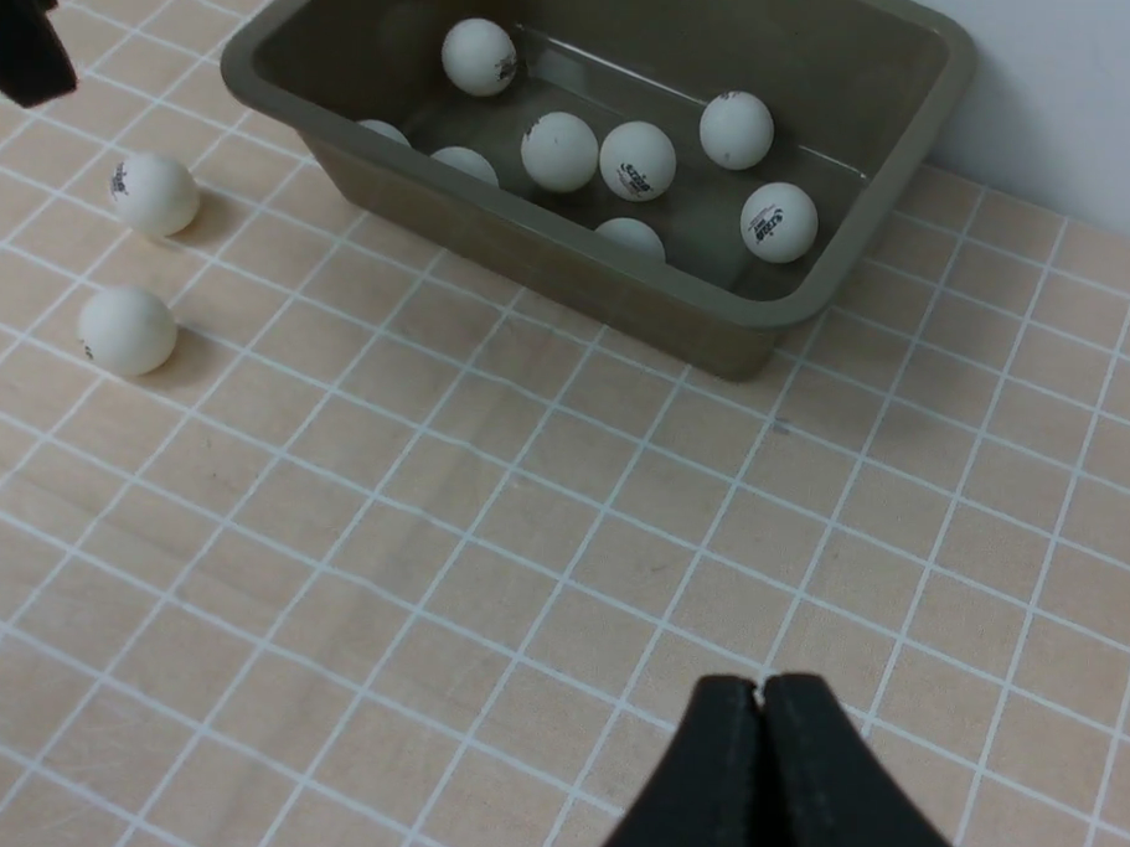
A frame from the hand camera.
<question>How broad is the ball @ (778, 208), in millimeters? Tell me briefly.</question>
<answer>The width across the ball @ (778, 208) works out to 38 mm.</answer>
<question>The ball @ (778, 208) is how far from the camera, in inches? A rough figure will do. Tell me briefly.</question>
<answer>The ball @ (778, 208) has a depth from the camera of 22 in.</answer>
